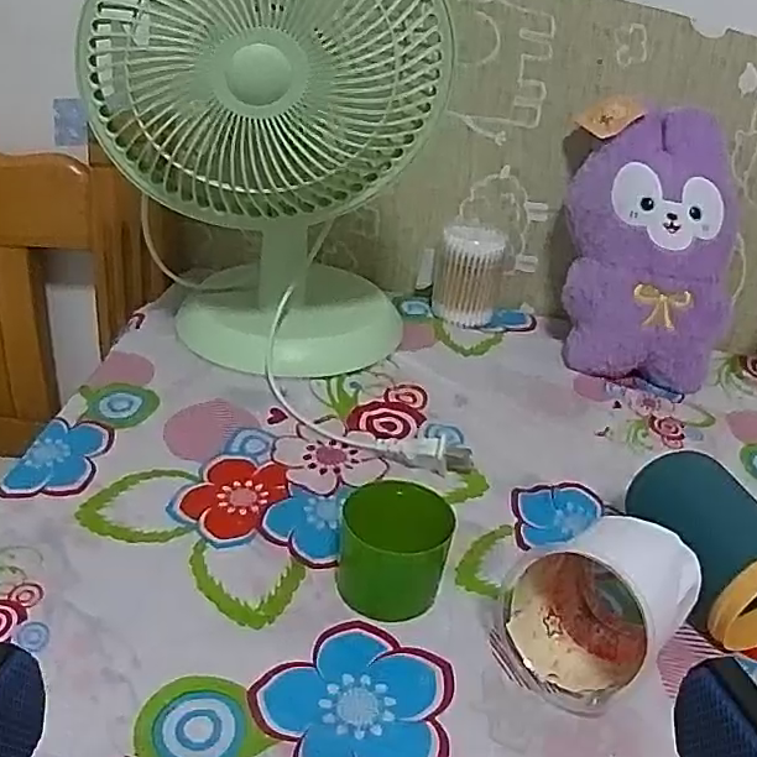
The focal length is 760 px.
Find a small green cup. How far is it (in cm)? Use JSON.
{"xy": [398, 527], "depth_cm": 36.1}
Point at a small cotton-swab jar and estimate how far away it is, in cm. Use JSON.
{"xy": [468, 276], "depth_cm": 58.8}
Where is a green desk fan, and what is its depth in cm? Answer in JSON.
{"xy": [269, 30], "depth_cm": 35.5}
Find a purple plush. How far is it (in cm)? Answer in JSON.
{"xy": [653, 208], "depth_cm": 50.8}
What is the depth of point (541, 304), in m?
0.646
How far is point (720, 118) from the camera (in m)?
0.532
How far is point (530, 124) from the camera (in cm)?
56.3
